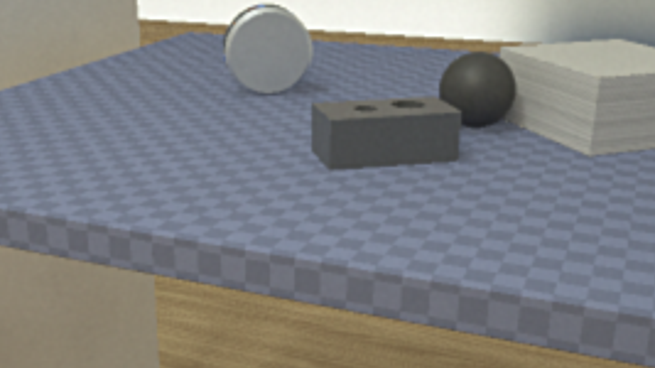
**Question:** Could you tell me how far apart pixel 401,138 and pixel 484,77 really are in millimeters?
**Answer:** 116 millimetres

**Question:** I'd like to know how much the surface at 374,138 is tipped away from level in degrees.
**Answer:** 90°

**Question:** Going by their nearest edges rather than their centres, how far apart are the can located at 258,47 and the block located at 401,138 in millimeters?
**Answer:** 184 millimetres

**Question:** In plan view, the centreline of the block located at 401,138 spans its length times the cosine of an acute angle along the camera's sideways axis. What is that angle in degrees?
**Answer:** 16°

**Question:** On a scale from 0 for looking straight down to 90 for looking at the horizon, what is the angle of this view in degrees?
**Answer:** 71°

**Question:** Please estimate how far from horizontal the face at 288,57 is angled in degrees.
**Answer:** 90°

